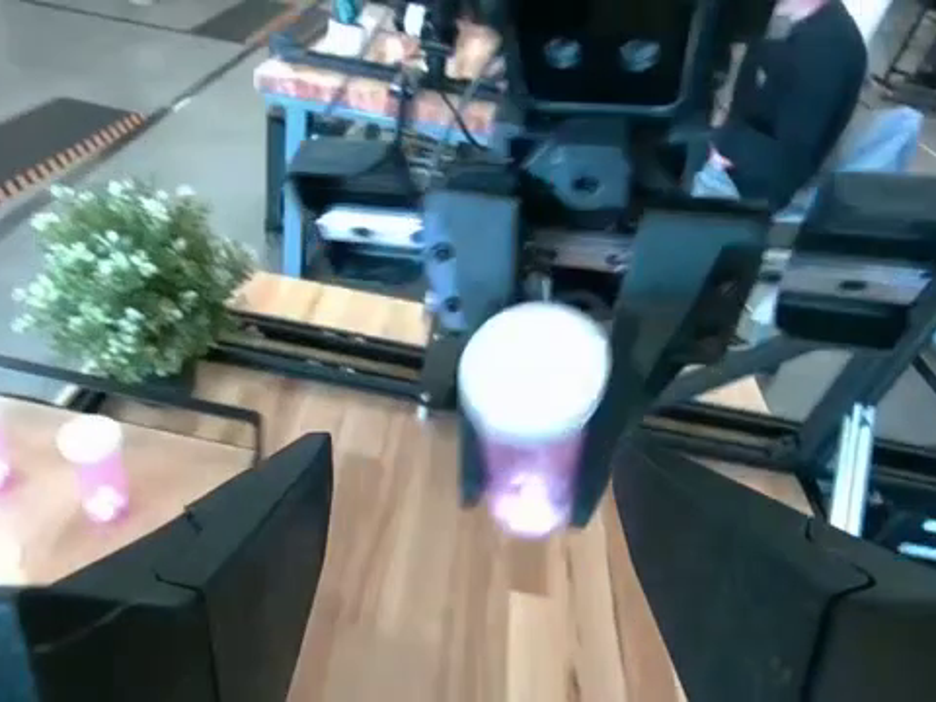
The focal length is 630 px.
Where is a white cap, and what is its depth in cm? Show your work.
Location: (535, 359)
Endpoints: (459, 371), (609, 371)
Apparent size = 609 - 459 = 150 px
Actual size: about 2.9 cm
Distance = focal length * actual size / apparent size = 630 * 2.9 / 150 = 12.2 cm
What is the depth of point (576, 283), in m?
0.211
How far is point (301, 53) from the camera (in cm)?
155.1
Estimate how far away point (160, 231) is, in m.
0.490
